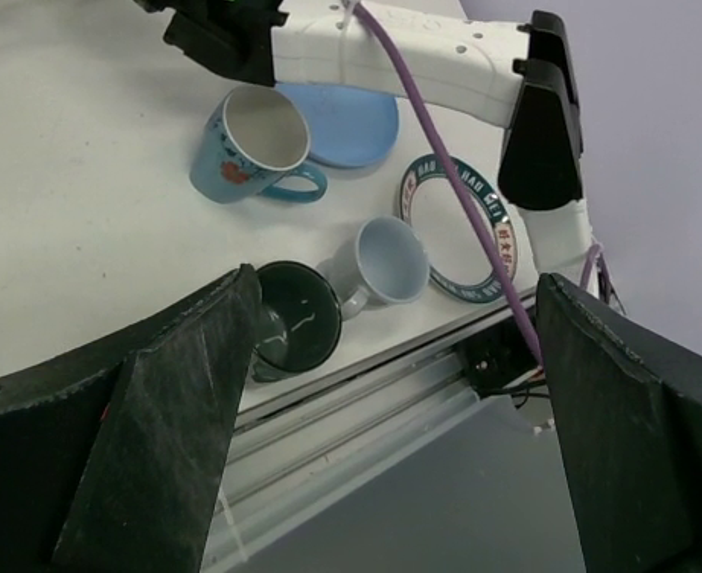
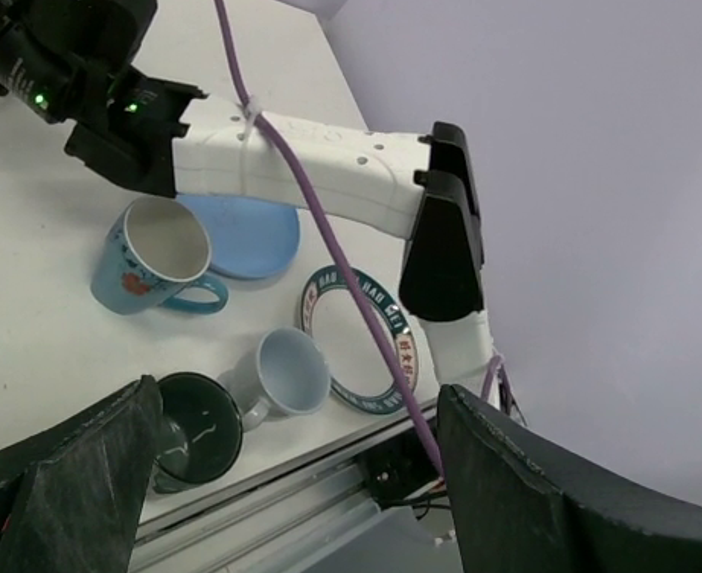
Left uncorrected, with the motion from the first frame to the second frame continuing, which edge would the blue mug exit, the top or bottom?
bottom
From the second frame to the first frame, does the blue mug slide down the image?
no
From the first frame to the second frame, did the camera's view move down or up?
up
